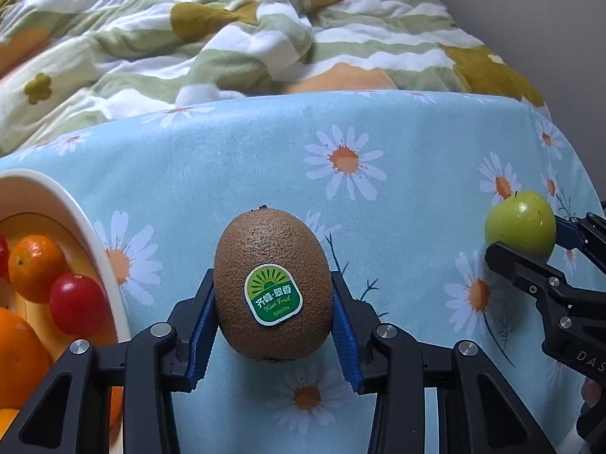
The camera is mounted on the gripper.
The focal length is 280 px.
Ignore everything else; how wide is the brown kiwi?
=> roughly 1.8 inches
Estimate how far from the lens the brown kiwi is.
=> roughly 4.1 inches
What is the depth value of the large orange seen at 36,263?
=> roughly 4.0 inches
